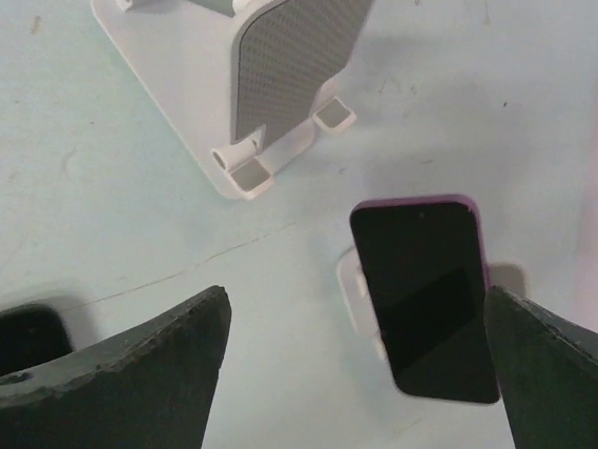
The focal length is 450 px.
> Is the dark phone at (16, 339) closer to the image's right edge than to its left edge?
no
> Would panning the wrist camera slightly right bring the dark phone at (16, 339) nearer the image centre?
no
